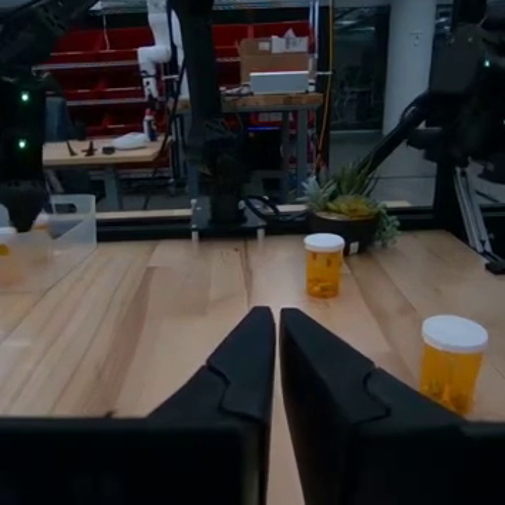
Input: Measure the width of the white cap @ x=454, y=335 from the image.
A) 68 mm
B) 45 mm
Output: B) 45 mm
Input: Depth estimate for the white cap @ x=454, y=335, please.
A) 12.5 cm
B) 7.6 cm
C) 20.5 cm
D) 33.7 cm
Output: D) 33.7 cm
